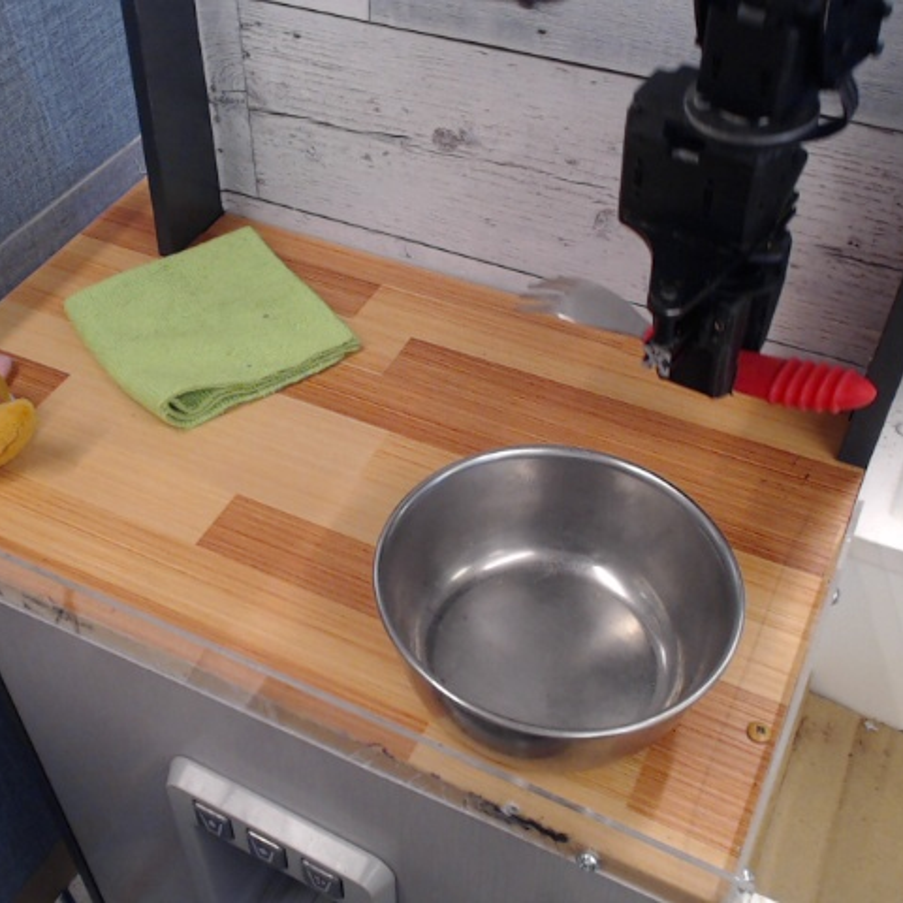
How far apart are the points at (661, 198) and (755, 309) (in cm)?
6.8
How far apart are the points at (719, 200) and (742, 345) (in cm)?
8.4
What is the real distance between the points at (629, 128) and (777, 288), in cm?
9.1
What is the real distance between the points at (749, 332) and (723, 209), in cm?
7.4
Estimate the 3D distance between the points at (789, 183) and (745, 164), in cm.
5.4
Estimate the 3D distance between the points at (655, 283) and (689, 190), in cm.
3.2
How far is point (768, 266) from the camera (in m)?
0.401
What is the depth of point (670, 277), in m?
0.367
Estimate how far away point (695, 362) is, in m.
0.411
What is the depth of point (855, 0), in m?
0.318
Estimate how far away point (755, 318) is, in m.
0.419
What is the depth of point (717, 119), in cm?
34.5
